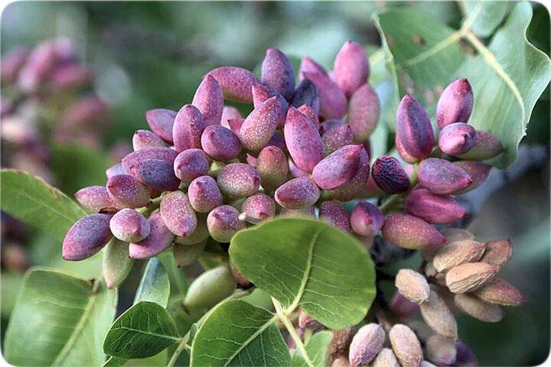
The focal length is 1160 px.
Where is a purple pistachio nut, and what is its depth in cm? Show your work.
Position in the image: (302, 141)
Edge pixels: (291, 107), (311, 170)
Size in pixels = √((311 - 291)² + (170 - 107)²) = 66 px
Actual size ≈ 2.2 cm
Distance = focal length · actual size / size in pixels = 1160 · 2.2 / 66 = 38.7 cm
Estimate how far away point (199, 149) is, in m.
0.39
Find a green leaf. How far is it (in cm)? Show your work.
Position in the image: (308, 268)
Edge pixels: (236, 235), (372, 297)
Size in pixels = √((372 - 236)² + (297 - 235)²) = 149 px
Actual size ≈ 4.6 cm
Distance = focal length · actual size / size in pixels = 1160 · 4.6 / 149 = 35.8 cm
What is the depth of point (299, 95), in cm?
41.4
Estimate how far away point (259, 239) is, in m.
0.35
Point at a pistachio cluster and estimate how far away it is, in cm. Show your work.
Position in the image: (308, 179)
Edge pixels: (112, 167), (499, 248)
Size in pixels = √((499 - 112)² + (248 - 167)²) = 395 px
Actual size ≈ 13.3 cm
Distance = focal length · actual size / size in pixels = 1160 · 13.3 / 395 = 39.1 cm
